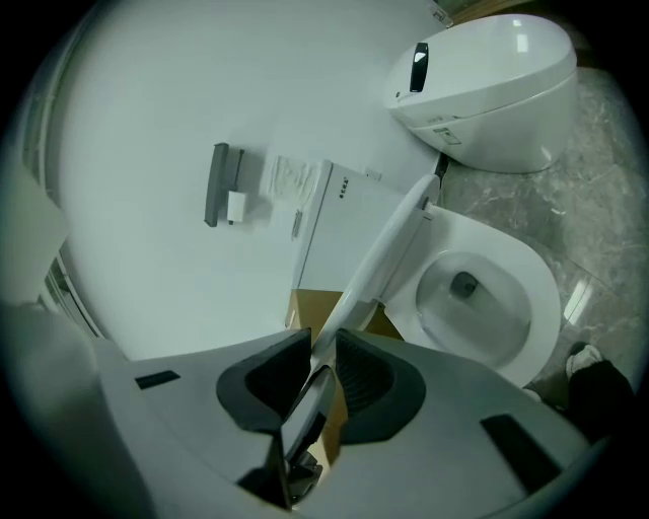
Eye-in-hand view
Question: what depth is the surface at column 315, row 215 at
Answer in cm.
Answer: 35.7 cm

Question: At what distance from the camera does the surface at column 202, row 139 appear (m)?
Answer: 0.389 m

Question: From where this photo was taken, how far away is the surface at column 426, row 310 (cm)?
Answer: 33.2 cm

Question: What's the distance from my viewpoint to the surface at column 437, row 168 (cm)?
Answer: 64.5 cm

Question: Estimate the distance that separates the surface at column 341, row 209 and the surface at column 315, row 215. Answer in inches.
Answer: 2.5 in

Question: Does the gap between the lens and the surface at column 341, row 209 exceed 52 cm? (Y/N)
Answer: N

